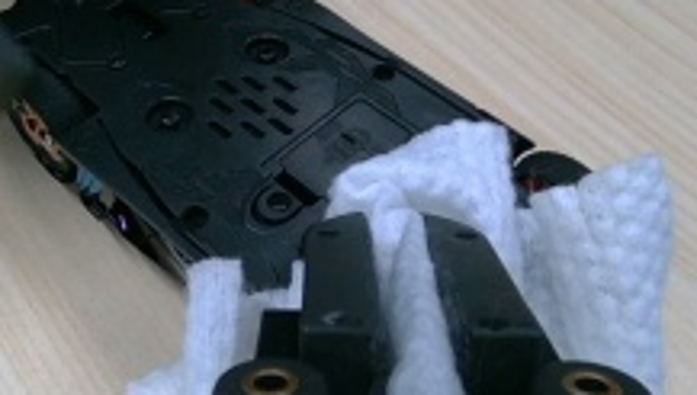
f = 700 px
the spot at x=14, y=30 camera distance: 16 centimeters
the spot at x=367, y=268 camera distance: 9 centimeters
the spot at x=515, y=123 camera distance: 20 centimeters
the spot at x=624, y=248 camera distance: 10 centimeters
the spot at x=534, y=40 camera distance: 22 centimeters
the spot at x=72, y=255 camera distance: 15 centimeters
